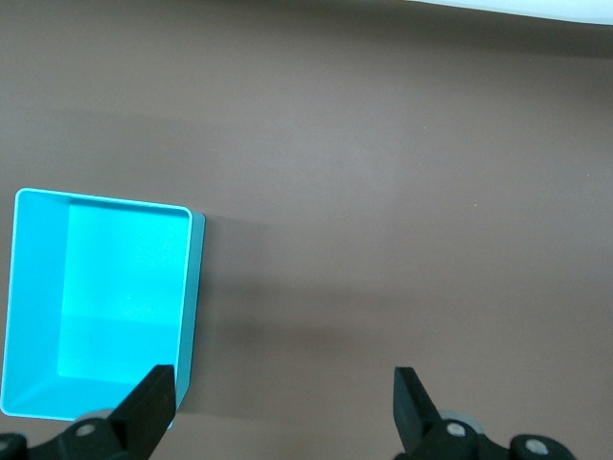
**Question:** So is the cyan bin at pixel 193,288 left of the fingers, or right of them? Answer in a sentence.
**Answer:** Relative to the gripper, the cyan bin at pixel 193,288 is on the left.

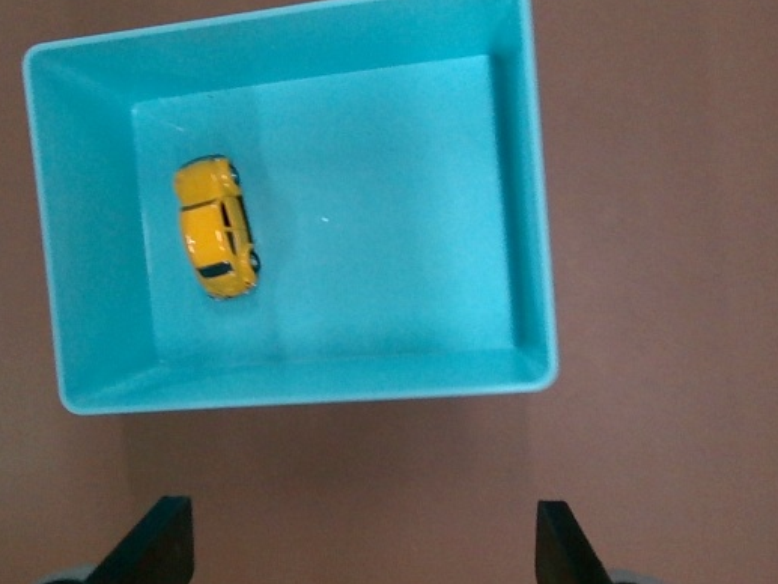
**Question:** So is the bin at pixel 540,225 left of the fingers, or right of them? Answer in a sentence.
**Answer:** Relative to the gripper, the bin at pixel 540,225 is on the right.

